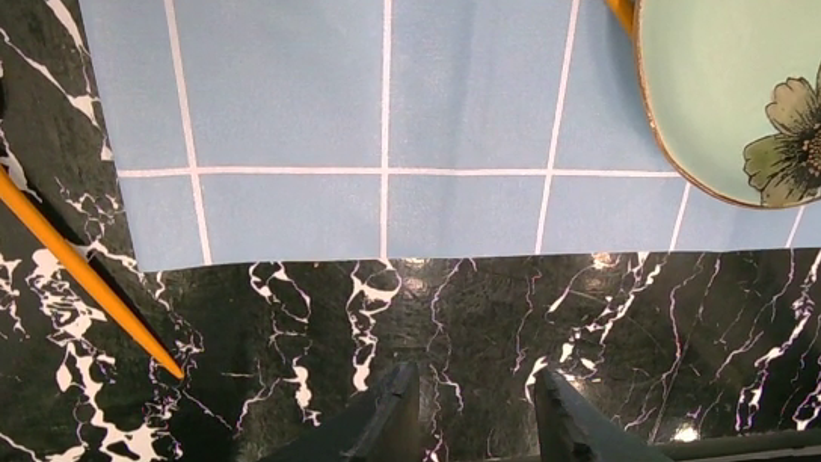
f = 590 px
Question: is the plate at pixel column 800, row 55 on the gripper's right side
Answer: yep

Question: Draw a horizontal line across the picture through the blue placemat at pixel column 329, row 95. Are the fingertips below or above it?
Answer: below

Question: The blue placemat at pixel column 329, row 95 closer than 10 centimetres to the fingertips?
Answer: nope

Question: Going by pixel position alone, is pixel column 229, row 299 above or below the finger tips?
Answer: above

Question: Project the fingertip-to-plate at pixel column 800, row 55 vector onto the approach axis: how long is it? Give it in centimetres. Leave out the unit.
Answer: 20.1

